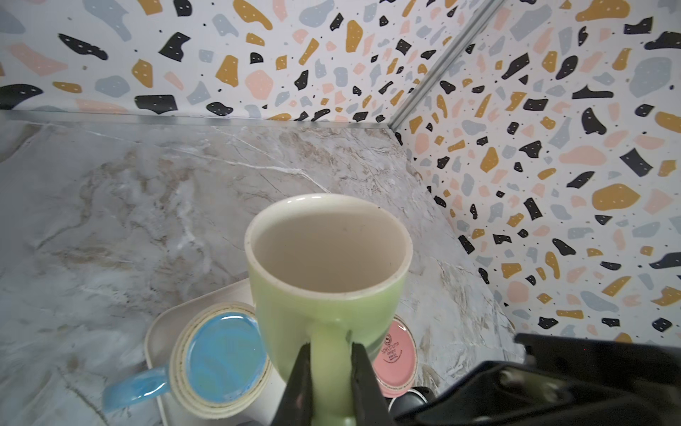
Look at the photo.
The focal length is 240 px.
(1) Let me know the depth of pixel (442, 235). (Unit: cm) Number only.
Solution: 66.2
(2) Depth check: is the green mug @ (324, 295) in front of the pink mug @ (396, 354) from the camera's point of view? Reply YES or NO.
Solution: YES
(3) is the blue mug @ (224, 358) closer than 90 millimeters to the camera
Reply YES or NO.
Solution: NO
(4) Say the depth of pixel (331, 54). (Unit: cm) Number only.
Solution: 48.9
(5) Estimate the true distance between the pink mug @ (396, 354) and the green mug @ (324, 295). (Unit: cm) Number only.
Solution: 23.9
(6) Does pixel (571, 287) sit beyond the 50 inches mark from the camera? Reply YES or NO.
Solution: NO
